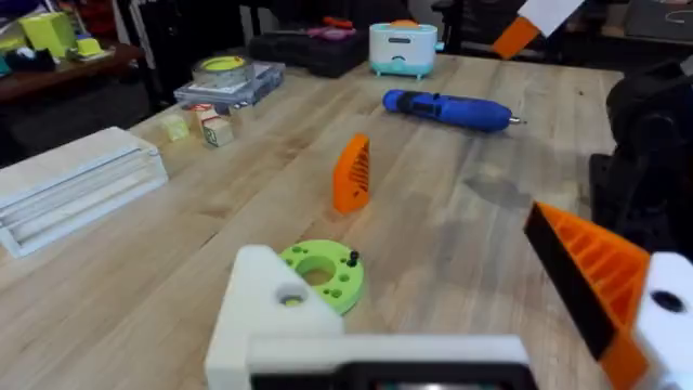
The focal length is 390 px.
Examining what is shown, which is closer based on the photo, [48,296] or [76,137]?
[48,296]

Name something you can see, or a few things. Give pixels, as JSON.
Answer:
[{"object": "bare white holder", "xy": [265, 314]}]

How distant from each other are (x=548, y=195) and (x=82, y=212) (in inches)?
21.91

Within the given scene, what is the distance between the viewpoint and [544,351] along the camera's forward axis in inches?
12.39

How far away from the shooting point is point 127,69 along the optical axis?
3.361 metres

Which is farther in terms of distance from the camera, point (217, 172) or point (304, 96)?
point (304, 96)

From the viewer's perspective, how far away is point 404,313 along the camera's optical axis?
34.8 cm

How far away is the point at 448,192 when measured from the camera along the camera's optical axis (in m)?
0.491

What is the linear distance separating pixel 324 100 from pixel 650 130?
0.513 m

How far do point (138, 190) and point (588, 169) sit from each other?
0.586m

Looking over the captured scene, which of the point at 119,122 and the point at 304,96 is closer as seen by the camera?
the point at 304,96

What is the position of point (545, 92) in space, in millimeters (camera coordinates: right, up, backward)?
(373, 196, -728)

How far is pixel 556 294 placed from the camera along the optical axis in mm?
359

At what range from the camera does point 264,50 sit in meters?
0.862

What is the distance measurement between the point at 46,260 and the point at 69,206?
0.075m

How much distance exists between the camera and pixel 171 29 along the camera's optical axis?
1968 millimetres

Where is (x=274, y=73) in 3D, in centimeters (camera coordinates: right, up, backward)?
(-13.6, 24.7, -77.5)

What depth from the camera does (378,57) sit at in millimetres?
797
